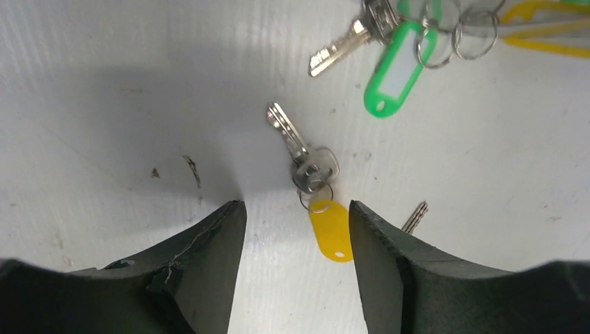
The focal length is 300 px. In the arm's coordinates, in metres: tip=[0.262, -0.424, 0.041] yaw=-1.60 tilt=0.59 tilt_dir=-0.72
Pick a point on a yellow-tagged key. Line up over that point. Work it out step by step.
Yellow-tagged key: pixel (330, 220)
Spot straight below the gripper: (293, 204)
Error right in the picture ≈ 0.021 m
Error up in the picture ≈ -0.015 m
Picture right, in the arm's axes = (cos(yaw), sin(yaw)) = (cos(-1.60), sin(-1.60)) = (-0.029, -1.000)
Picture up, in the arm's axes = (-sin(yaw), cos(yaw)) = (1.000, -0.029)
Move = error right * picture right + error up * picture up = 0.021 * (-0.029, -1.000) + (-0.015) * (1.000, -0.029) = (-0.016, -0.021) m
Goal = tip + move = (0.262, -0.424) + (-0.016, -0.021) = (0.246, -0.445) m
Length of the move = sqrt((-0.016)^2 + (-0.021)^2) = 0.026 m
Lined up already (within 0.02 m)? 0.026 >= 0.02, so no
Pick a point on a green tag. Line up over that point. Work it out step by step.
Green tag: pixel (398, 71)
Spot straight below the gripper: (293, 204)
Error right in the picture ≈ 0.048 m
Error up in the picture ≈ 0.062 m
Picture right, in the arm's axes = (cos(yaw), sin(yaw)) = (cos(-1.60), sin(-1.60)) = (-0.029, -1.000)
Picture up, in the arm's axes = (-sin(yaw), cos(yaw)) = (1.000, -0.029)
Move = error right * picture right + error up * picture up = 0.048 * (-0.029, -1.000) + 0.062 * (1.000, -0.029) = (0.061, -0.050) m
Goal = tip + move = (0.262, -0.424) + (0.061, -0.050) = (0.323, -0.474) m
Length of the move = sqrt(0.061^2 + (-0.050)^2) = 0.079 m
Lined up already (within 0.02 m)? 0.079 >= 0.02, so no
